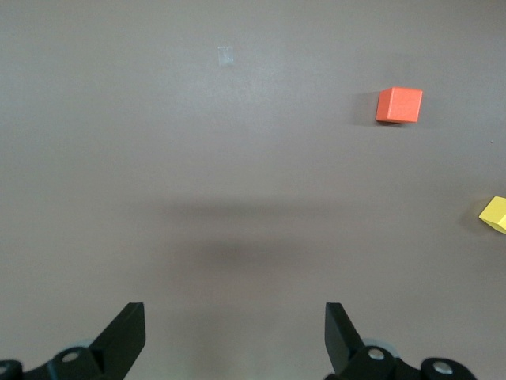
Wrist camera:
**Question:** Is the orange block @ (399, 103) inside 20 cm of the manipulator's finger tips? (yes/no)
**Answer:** No.

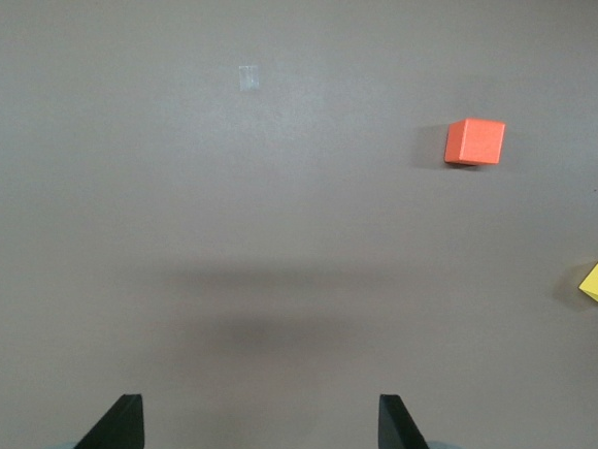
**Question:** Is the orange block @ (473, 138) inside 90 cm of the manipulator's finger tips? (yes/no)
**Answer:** Yes.

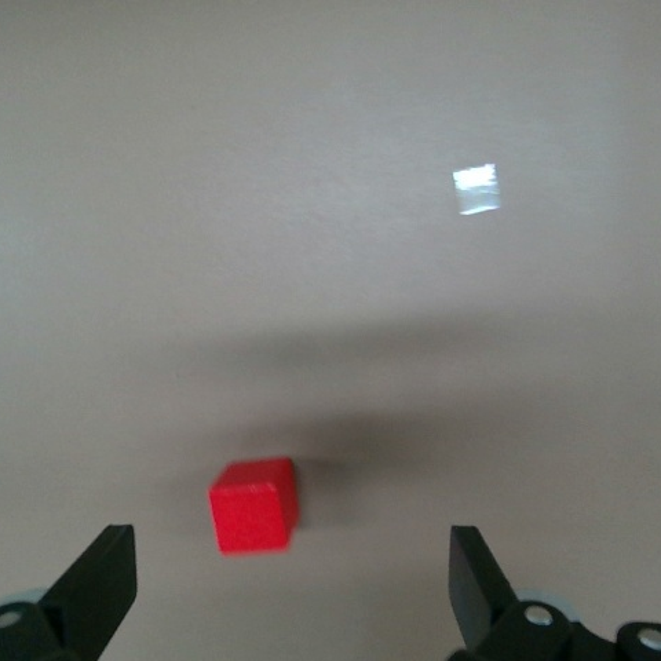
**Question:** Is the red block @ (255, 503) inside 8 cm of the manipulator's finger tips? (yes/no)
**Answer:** No.

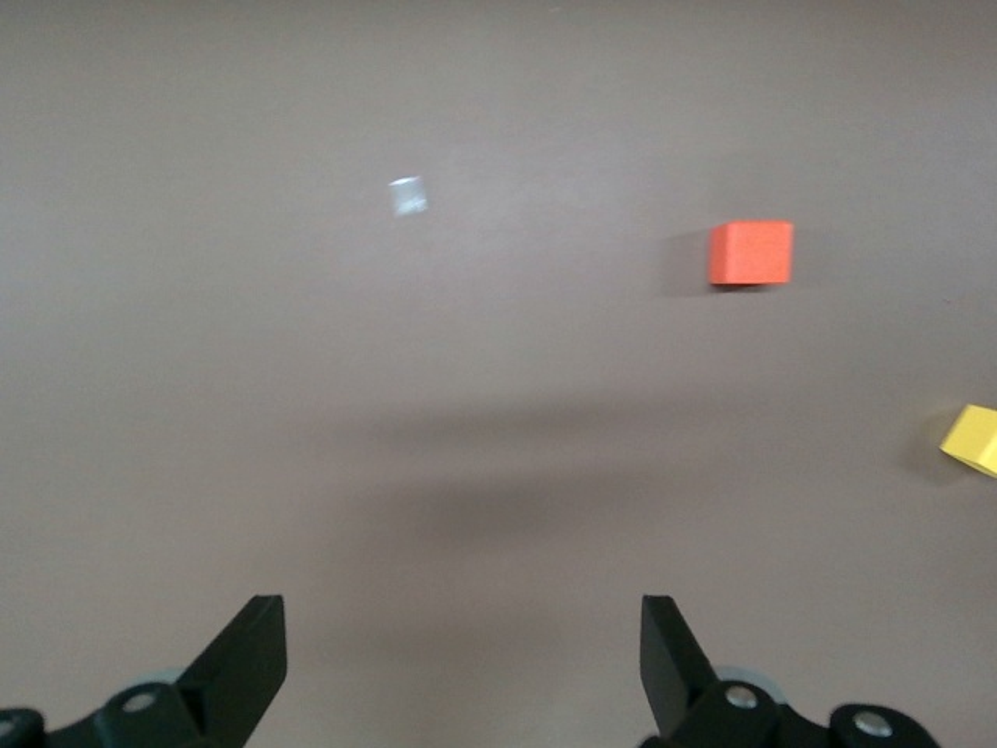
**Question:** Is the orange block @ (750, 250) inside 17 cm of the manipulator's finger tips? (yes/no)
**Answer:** No.

